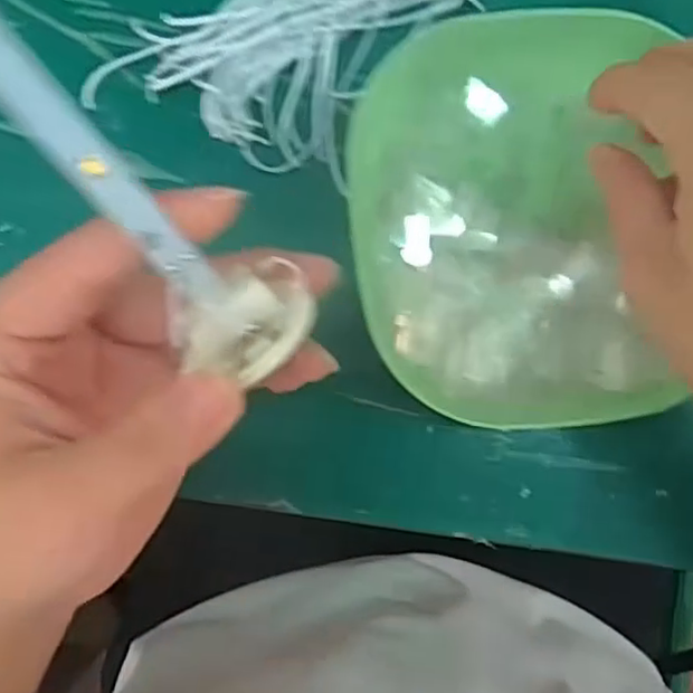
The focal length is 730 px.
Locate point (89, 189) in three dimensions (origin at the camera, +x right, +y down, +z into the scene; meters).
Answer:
(-0.054, -0.033, 0.175)

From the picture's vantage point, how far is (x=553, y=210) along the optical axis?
0.914 ft

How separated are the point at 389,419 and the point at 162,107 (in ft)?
0.46

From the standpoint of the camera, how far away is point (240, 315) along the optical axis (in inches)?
7.43

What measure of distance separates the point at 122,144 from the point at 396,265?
10.9 cm

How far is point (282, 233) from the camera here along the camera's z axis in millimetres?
284

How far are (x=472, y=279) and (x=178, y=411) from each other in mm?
133

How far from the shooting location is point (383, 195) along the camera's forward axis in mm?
276

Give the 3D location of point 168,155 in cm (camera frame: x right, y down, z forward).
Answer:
(-6.2, -6.7, 29.0)

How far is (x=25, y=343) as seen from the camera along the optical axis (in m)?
0.20

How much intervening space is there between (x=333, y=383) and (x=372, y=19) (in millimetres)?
137

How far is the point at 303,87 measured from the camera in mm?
287

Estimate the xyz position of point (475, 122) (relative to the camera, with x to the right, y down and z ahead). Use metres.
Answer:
(0.051, -0.083, 0.286)

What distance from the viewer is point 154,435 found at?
183 millimetres

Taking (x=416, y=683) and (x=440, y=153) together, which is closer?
(x=440, y=153)

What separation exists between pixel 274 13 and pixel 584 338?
0.16 metres

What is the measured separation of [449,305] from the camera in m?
0.27

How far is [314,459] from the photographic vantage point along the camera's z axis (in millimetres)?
278

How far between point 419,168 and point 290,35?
0.07m

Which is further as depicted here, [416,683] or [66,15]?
[416,683]
